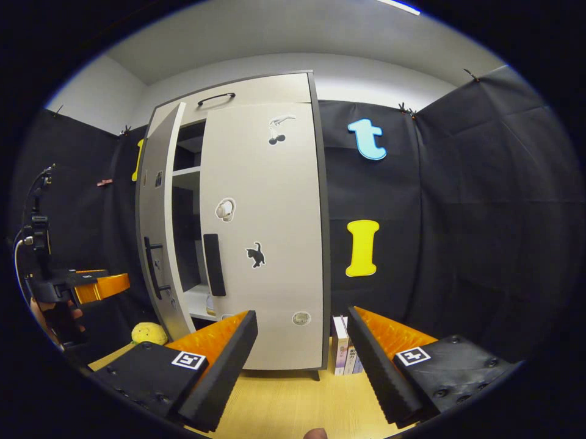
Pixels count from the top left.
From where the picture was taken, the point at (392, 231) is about 95.3 cm away.
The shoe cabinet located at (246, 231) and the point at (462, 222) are 90.7 cm apart.
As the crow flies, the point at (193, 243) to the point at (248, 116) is 58.9 cm.
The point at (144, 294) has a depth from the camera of 83.1 cm.
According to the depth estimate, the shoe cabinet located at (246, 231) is 39.8 cm from the camera.
